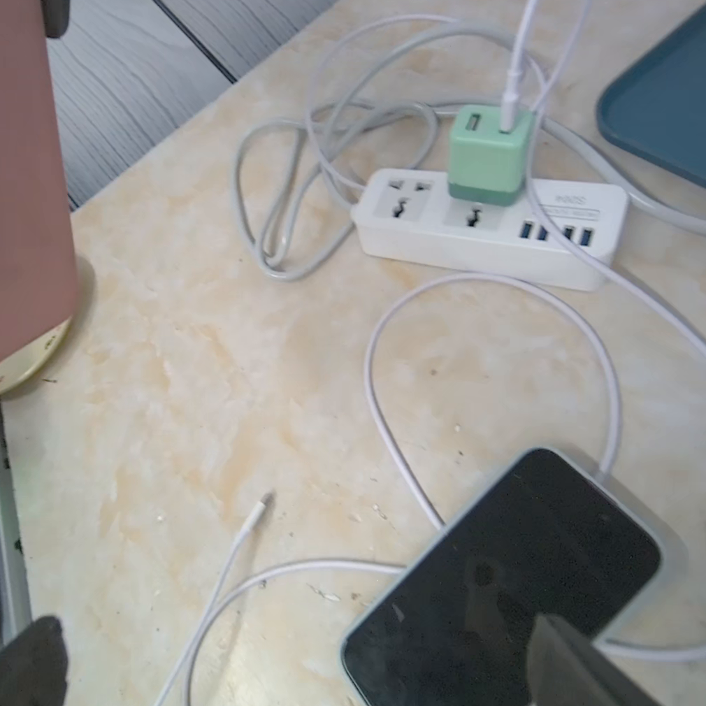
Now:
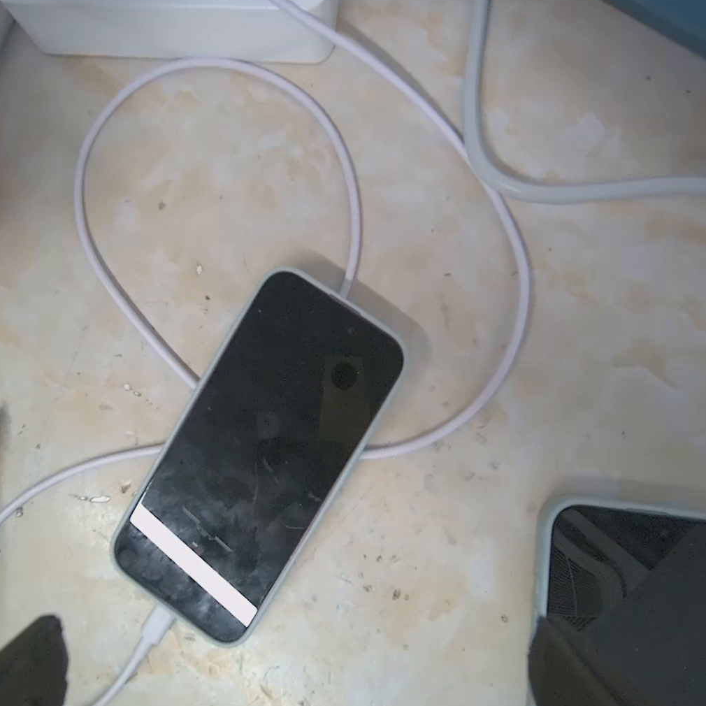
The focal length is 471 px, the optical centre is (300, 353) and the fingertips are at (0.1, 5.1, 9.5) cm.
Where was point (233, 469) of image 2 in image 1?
[466, 611]
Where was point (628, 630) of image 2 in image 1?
out of view
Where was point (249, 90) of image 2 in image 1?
[524, 302]
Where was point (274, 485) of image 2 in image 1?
[505, 641]
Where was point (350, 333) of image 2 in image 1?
[604, 520]
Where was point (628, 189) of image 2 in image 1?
out of view
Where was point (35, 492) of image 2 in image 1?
[279, 572]
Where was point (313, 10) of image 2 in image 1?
[600, 257]
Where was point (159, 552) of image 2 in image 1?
[382, 667]
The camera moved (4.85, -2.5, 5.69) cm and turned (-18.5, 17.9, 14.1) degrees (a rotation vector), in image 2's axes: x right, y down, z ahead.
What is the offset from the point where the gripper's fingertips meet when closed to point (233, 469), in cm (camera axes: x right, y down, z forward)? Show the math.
Match in image 1: (466, 611)
Lens distortion: small
Corrected for the turn = (466, 611) rotated by (18.5, -17.9, -14.1) degrees = (336, 406)
Shift in x = 336 − 233 = 103 px
Pixels from centre = 336 − 300 = 36 px
Depth = (focal length × move right − pixels from centre × move ahead) ÷ shift = (471 × 4.85 − 36 × 5.69) ÷ 103 = (2284.35 − 204.84) ÷ 103 = 2079.51 ÷ 103 = 20.2 cm
Right of the camera ≈ -2.9 cm
Down from the camera ≈ 4.6 cm
Offset = (right, down, depth) − fingertips = (-2.9, 4.6, 20.2) − (0.1, 5.1, 9.5) = (-3.0, -0.5, 10.7) cm
Between the fingers? no
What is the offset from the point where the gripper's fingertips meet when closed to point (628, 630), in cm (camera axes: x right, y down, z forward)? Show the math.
Match in image 1: out of view, so can't triangulate
Depth by eye ≈ 18.4 cm
Right of the camera ≈ 12.8 cm
Down from the camera ≈ 10.1 cm
Offset = (right, down, depth) − fingertips = (12.8, 10.1, 18.4) − (0.1, 5.1, 9.5) = (12.7, 5.0, 8.9) cm
Between the fingers? no
